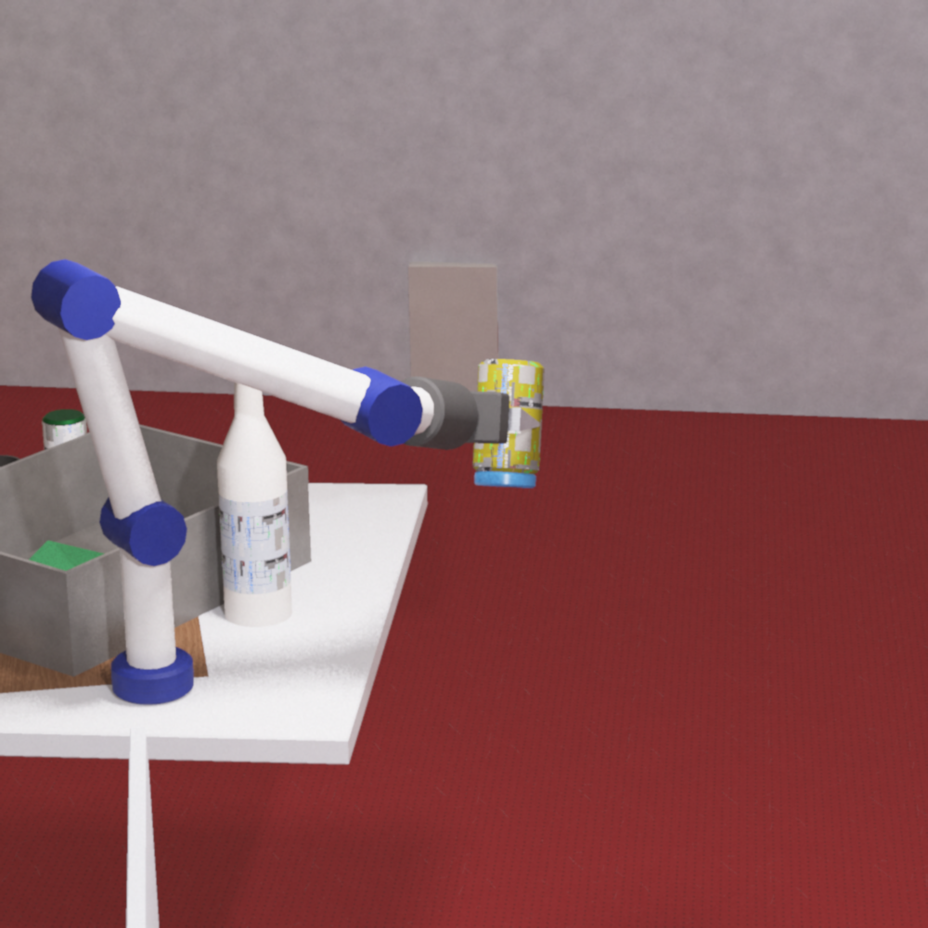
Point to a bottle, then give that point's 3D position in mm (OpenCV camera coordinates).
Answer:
[253, 518], at (-232, 60, 3091)

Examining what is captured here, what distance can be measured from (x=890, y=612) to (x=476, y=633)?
0.78 meters

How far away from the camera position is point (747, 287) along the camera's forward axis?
20.420ft

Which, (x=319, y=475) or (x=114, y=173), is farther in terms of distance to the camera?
(x=114, y=173)

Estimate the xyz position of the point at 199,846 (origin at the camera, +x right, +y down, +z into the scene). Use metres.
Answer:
(-0.418, 0.603, 4.411)

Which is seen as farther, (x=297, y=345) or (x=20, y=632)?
(x=297, y=345)

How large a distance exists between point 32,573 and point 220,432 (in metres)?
3.27

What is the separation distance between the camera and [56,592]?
3.00 meters

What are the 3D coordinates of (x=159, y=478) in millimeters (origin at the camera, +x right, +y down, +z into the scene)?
(-373, 18, 3427)

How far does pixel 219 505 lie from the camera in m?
3.12

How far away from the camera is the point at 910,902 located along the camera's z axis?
419.8cm

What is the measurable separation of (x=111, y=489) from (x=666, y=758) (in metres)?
1.98

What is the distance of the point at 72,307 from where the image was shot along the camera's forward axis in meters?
2.76

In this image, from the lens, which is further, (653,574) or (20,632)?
(653,574)

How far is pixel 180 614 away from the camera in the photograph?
3.14 meters

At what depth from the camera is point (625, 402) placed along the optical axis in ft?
20.89

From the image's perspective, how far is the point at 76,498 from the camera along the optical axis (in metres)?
3.40

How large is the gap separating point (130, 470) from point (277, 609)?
34.2 centimetres
